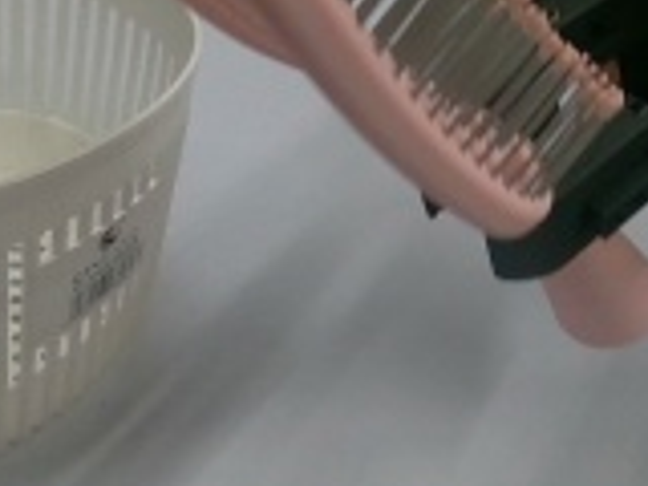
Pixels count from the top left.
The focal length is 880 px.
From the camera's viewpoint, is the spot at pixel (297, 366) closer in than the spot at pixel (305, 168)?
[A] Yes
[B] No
A
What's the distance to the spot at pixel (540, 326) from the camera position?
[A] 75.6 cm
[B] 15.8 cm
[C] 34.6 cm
C
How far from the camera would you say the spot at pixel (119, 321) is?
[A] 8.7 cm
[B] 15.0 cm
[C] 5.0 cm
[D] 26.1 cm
D
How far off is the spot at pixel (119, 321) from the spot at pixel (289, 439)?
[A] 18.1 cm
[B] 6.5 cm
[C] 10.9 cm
B
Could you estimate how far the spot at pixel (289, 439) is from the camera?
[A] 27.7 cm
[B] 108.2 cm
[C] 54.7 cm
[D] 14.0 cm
A
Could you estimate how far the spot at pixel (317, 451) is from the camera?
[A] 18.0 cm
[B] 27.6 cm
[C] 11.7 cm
B
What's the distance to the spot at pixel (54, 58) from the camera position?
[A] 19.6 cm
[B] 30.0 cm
B
